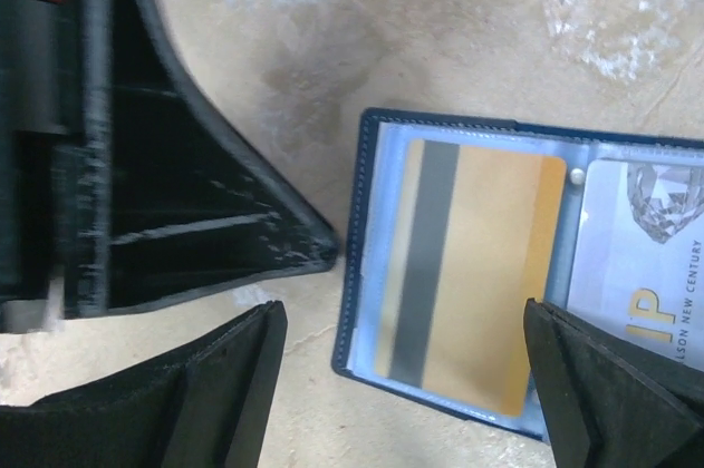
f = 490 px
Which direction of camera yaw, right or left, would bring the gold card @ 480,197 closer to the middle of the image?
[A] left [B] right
[B]
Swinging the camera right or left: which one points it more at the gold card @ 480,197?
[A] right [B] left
[A]
